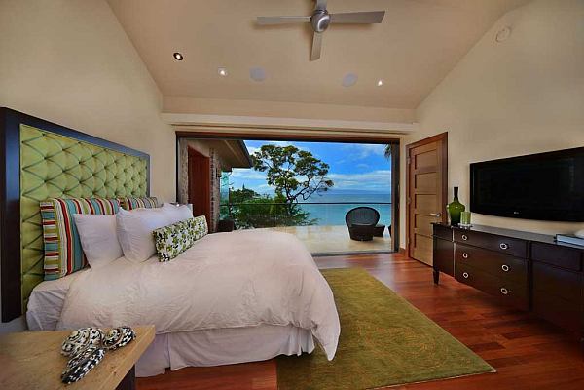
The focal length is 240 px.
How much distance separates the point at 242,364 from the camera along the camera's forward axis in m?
1.65

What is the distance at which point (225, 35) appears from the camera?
283 cm

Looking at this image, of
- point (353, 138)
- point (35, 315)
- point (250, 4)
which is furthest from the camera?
point (353, 138)

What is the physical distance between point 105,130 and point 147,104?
0.99 metres

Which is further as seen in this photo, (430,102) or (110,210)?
(430,102)

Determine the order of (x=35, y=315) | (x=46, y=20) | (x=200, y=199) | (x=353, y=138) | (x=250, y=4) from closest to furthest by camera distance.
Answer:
(x=35, y=315) < (x=46, y=20) < (x=250, y=4) < (x=353, y=138) < (x=200, y=199)

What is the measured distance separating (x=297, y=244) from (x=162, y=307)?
4.09 ft

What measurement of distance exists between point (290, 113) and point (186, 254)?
2.76 meters

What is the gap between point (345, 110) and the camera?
4.02 m

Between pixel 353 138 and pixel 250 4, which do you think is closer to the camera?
pixel 250 4

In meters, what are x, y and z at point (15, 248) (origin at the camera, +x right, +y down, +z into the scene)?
(-1.53, 0.29, 1.35)

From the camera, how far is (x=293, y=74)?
133 inches

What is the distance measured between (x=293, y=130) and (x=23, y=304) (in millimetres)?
3481

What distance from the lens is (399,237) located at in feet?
15.5

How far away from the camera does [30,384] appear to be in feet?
2.52

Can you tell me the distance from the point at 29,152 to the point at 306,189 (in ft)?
17.3

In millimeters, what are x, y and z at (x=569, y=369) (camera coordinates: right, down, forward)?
(1843, 1152, 1623)

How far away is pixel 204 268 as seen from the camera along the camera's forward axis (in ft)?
5.29

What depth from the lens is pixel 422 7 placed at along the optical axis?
8.58 ft

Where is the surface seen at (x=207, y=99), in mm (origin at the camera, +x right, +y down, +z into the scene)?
(-1280, -1443, 3723)

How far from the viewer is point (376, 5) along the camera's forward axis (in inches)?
102

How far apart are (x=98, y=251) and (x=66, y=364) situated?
0.98 m
